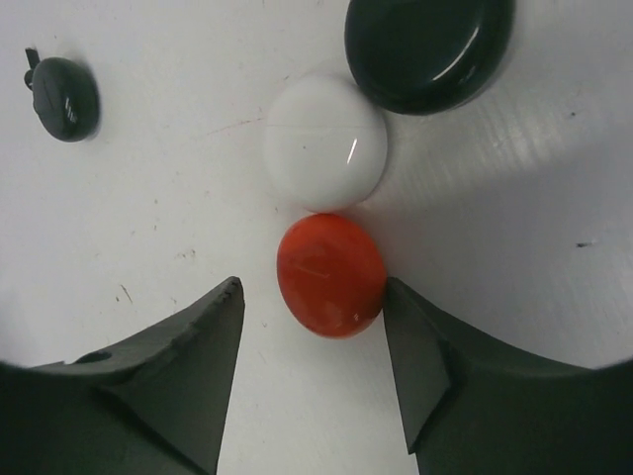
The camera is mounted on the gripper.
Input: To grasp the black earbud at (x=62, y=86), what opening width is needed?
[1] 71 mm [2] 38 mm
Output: 2
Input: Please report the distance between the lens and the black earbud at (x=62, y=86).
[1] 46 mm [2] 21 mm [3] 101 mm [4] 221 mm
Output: 4
